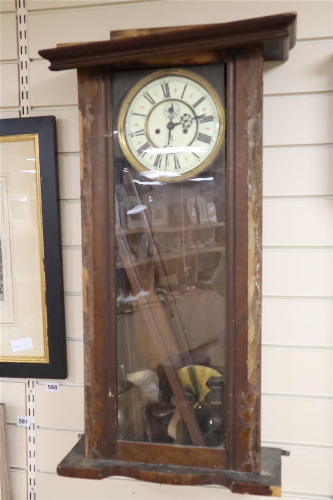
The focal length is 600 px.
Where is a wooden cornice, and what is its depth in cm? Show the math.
Pixel: (178, 44)
Opposite edges: (42, 56), (294, 30)
Size in pixels = √((294 − 42)² + (56 − 30)²) = 253 px
Actual size ≈ 42.3 cm
Depth = focal length × actual size / size in pixels = 600 × 42.3 / 253 = 100.3 cm
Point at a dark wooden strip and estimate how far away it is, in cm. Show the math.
Pixel: (248, 254)
Opposite edges: (246, 470), (248, 50)
Size in pixels = √((248 − 246)² + (470 − 50)²) = 420 px
Actual size ≈ 71.3 cm
Depth = focal length × actual size / size in pixels = 600 × 71.3 / 420 = 101.9 cm
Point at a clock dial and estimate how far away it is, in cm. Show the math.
Pixel: (171, 125)
Opposite edges: (153, 178), (189, 71)
Size in pixels = √((189 − 153)² + (178 − 71)²) = 113 px
Actual size ≈ 19.7 cm
Depth = focal length × actual size / size in pixels = 600 × 19.7 / 113 = 104.6 cm
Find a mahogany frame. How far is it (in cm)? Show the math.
Pixel: (238, 255)
Opposite edges: (172, 482), (182, 27)
Size in pixels = √((182 − 172)² + (482 − 27)²) = 455 px
Actual size ≈ 78.5 cm
Depth = focal length × actual size / size in pixels = 600 × 78.5 / 455 = 103.5 cm
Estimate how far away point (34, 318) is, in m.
1.299
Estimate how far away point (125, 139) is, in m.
1.051
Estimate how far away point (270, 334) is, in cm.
121.9
